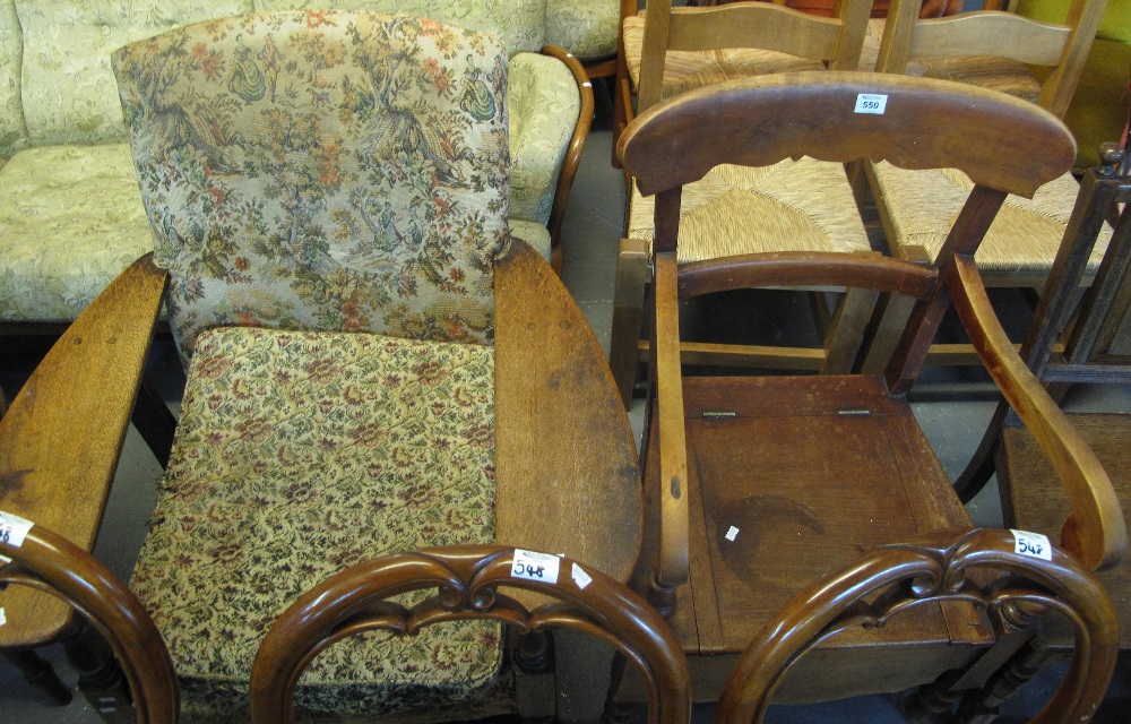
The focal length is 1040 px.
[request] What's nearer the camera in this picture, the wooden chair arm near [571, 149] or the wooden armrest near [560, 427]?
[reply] Going with the wooden armrest.
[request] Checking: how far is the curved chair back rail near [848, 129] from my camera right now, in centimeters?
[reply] 121.7 centimeters from the camera.
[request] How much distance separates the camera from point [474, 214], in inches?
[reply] The camera is 54.6 inches from point [474, 214].
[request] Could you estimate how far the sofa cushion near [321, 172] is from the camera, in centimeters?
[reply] Close to 136.7 centimeters.
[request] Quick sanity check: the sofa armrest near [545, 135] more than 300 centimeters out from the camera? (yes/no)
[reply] no
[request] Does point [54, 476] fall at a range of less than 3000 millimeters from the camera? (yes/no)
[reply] yes
